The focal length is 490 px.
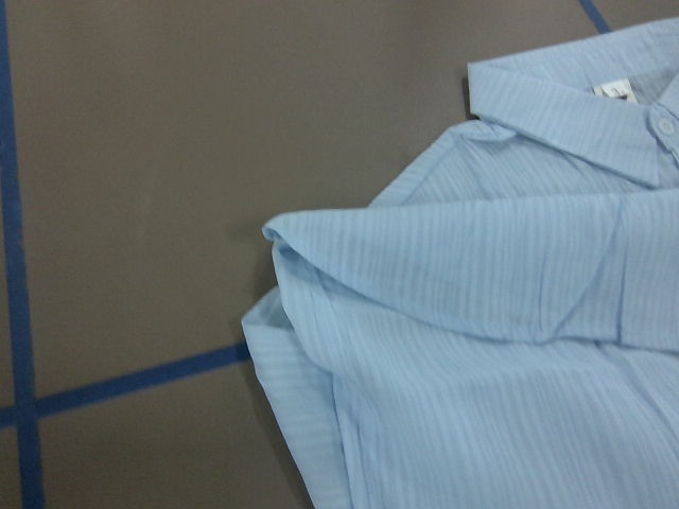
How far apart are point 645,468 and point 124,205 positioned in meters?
0.297

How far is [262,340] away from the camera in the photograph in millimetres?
240

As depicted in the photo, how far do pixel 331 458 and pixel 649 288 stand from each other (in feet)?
0.630

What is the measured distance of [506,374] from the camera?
24.2 centimetres

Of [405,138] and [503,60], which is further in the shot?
[503,60]

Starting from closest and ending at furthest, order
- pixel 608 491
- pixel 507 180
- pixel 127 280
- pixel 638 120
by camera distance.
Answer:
pixel 608 491 < pixel 127 280 < pixel 507 180 < pixel 638 120

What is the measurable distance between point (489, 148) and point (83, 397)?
261 millimetres

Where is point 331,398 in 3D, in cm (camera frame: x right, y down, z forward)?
(-0.4, 6.7, 23.5)

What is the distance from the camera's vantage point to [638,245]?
0.274 metres

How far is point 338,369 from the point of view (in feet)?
0.764

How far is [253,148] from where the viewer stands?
295mm

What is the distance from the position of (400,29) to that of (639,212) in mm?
192

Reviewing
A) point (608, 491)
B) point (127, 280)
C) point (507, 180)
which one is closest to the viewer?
point (608, 491)

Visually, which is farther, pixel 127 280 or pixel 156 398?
pixel 127 280

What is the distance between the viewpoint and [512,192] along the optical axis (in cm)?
29.1

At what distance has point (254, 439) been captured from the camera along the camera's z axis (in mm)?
235

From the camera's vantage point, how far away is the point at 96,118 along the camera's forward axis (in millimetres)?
297

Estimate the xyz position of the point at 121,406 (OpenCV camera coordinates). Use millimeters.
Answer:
(-105, 72, 238)

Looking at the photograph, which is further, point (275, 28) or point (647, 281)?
point (275, 28)

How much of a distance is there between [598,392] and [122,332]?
9.38 inches

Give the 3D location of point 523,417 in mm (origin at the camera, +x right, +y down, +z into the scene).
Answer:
(87, 76, 235)

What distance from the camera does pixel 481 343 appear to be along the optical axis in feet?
0.828

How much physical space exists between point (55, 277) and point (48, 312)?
1.9 centimetres
